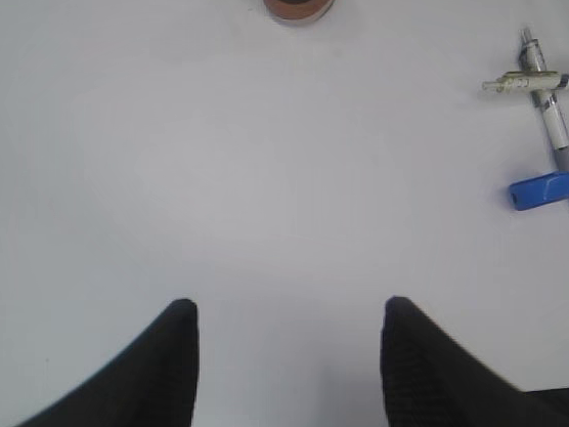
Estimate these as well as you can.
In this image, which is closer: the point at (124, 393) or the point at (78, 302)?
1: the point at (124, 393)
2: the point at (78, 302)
1

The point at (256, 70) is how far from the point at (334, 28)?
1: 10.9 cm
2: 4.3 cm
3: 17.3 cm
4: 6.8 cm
4

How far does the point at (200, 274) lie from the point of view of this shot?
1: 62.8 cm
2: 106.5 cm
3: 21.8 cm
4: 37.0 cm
4

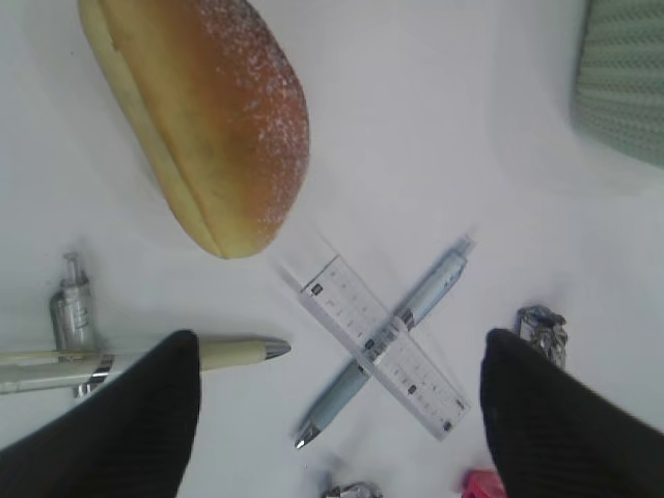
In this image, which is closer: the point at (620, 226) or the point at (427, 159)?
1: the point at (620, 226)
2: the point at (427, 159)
2

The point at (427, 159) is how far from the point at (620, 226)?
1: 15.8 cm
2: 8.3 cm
1

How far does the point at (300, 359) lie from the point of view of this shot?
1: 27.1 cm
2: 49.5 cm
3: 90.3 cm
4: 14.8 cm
1

